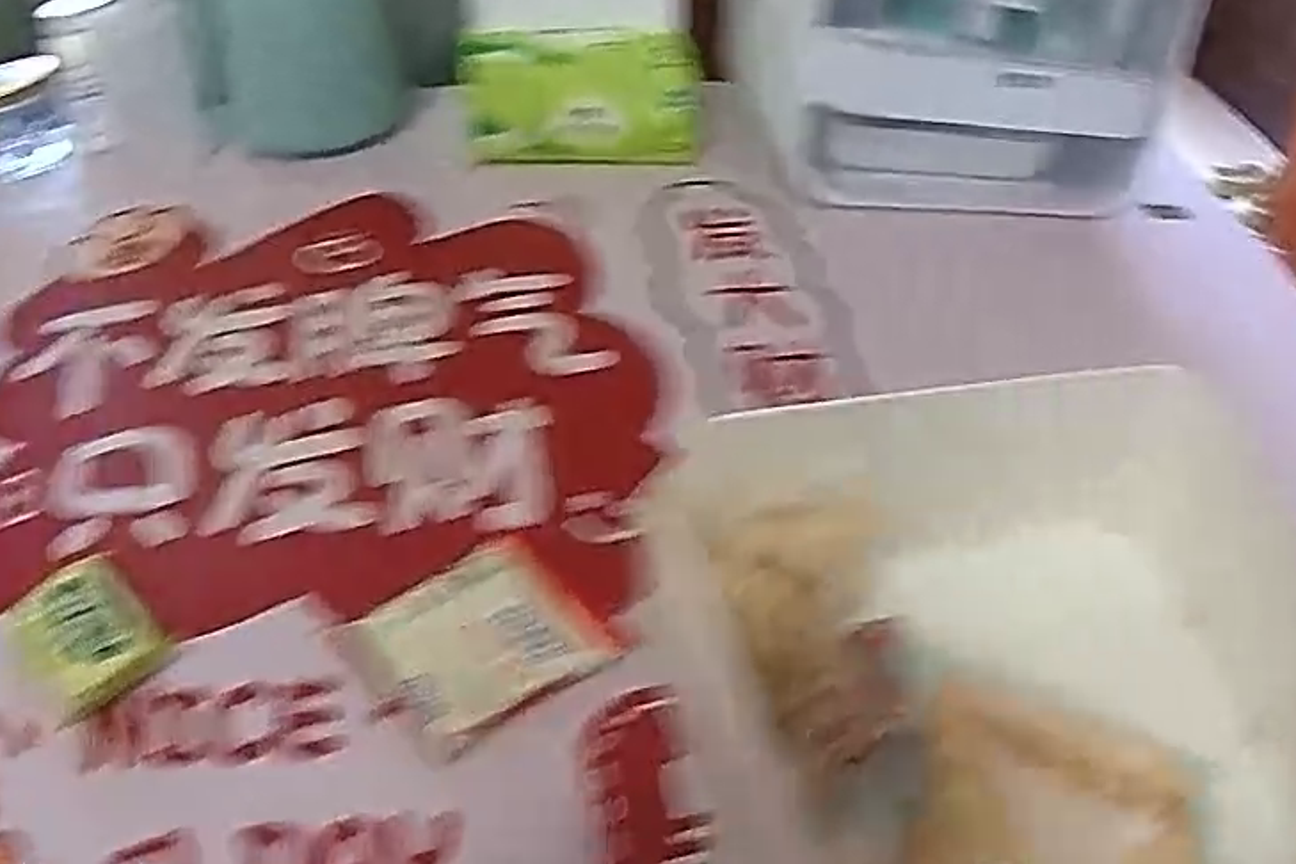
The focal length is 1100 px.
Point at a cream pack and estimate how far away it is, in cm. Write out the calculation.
Pixel: (488, 648)
Endpoints: (388, 696), (564, 595)
Apparent size = √((564 − 388)² + (696 − 595)²) = 203 px
Real size ≈ 7.3 cm
Distance = focal length × real size ÷ apparent size = 1100 × 7.3 ÷ 203 = 39.6 cm
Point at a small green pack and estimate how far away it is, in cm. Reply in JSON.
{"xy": [88, 630], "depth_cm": 38.0}
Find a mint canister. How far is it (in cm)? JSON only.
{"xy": [310, 34], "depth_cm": 55.0}
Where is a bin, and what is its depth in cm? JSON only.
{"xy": [1083, 443], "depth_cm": 38.5}
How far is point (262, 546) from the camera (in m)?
0.43
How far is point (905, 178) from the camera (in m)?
0.56
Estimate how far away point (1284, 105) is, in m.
2.09
